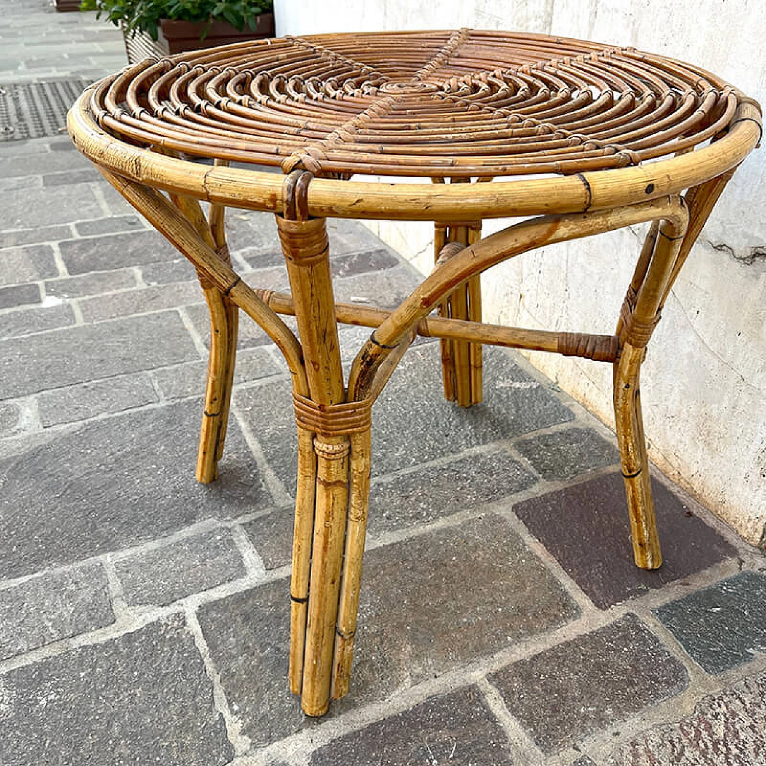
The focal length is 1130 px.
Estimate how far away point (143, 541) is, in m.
1.314
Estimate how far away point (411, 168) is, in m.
0.889
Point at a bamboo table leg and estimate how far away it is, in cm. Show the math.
Pixel: (322, 481)
Edges: (315, 221), (326, 711)
Apparent size = sqrt((326 - 315)**2 + (711 - 221)**2) = 490 px
True size ~ 45.5 cm
Depth = focal length * true size / apparent size = 1130 * 45.5 / 490 = 104.9 cm
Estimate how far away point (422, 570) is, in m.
1.271
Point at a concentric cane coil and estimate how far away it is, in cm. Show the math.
Pixel: (421, 103)
Edges: (90, 103), (738, 103)
Apparent size = 738 - 90 = 648 px
True size ~ 61.0 cm
Depth = focal length * true size / apparent size = 1130 * 61.0 / 648 = 106.4 cm
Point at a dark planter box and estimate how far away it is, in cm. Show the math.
Pixel: (192, 36)
Edges: (125, 46), (273, 25)
Apparent size = sqrt((273 - 125)**2 + (46 - 25)**2) = 149 px
True size ~ 35.7 cm
Depth = focal length * true size / apparent size = 1130 * 35.7 / 149 = 270.7 cm
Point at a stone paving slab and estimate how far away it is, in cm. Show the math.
Pixel: (392, 620)
Edges: (224, 672), (549, 574)
Apparent size = sqrt((549 - 224)**2 + (672 - 574)**2) = 339 px
True size ~ 36.2 cm
Depth = focal length * true size / apparent size = 1130 * 36.2 / 339 = 120.7 cm
